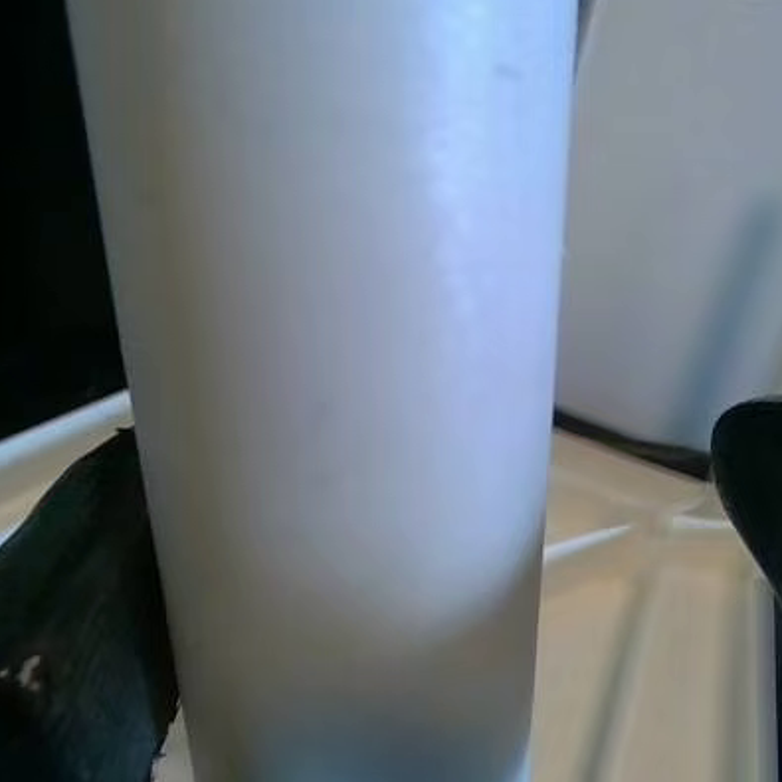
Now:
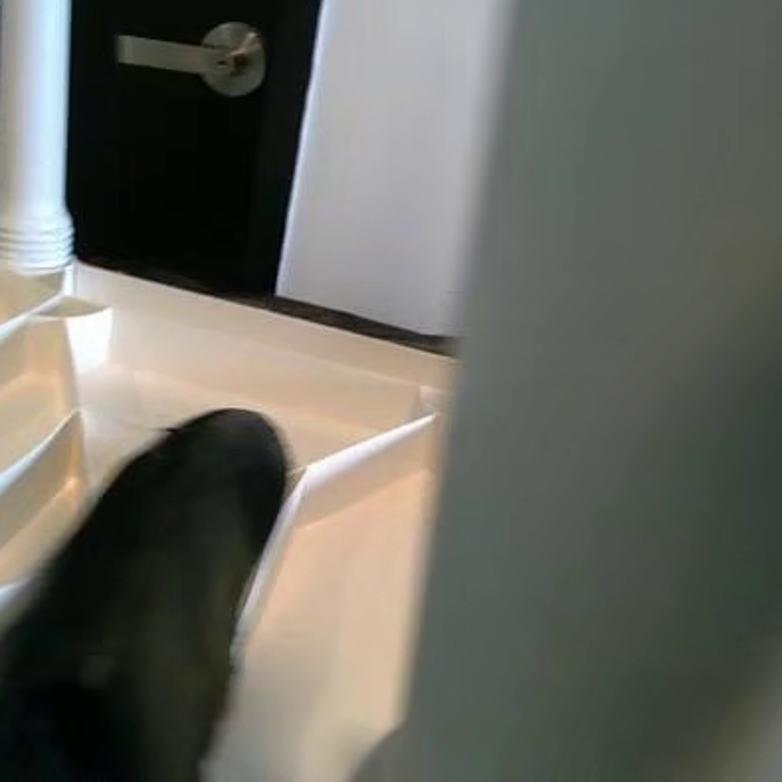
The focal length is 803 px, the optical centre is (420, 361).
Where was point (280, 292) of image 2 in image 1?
hidden
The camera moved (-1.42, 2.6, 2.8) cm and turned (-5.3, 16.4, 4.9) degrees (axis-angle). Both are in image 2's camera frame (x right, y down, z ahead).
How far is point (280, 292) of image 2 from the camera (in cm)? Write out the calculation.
In image 1: hidden, so can't triangulate
Depth by eye ≈ 66.5 cm
